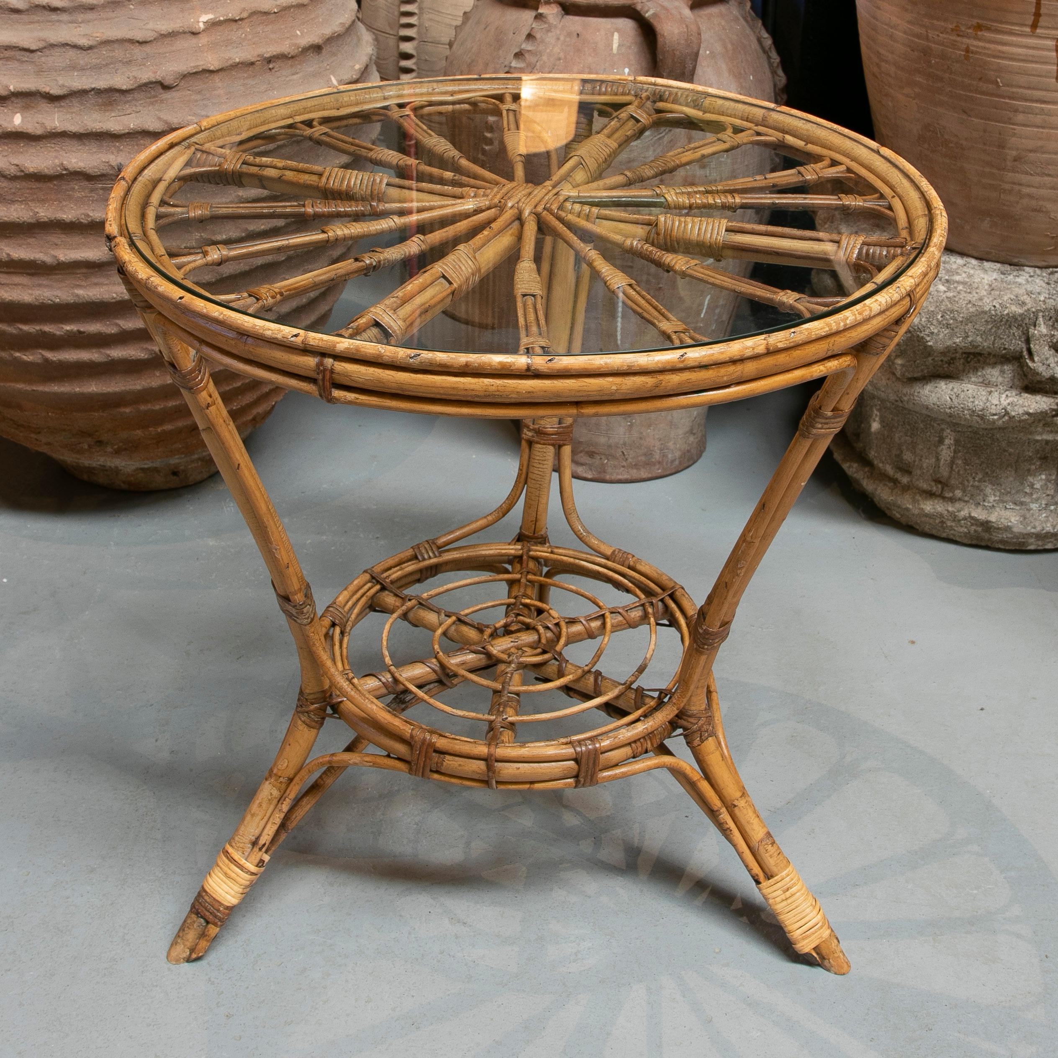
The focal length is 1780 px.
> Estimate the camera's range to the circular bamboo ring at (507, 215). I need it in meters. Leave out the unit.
1.435
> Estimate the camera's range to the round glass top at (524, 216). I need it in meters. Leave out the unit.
1.432
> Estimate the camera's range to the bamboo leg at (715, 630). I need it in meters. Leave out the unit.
1.458
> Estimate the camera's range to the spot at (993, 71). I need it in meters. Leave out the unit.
1.754
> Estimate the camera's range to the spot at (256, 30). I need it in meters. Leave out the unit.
1.753
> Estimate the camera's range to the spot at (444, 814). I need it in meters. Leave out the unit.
1.647
